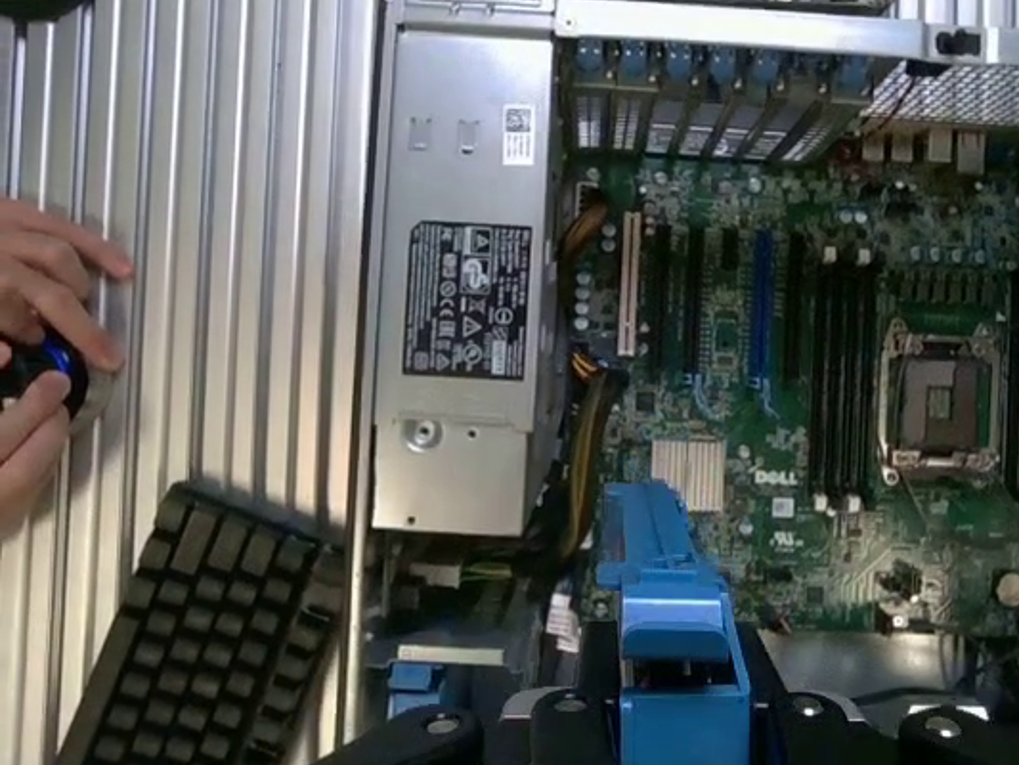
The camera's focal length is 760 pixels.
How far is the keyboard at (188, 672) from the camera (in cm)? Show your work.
Actual size ≈ 12.2 cm
Opposite edges: (105, 638), (299, 718)
Size in pixels = √((299 - 105)² + (718 - 638)²) = 210 px
Depth = focal length · actual size / size in pixels = 760 · 12.2 / 210 = 44.2 cm
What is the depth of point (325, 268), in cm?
47.2
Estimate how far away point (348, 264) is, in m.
0.473
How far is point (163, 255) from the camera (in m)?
0.469
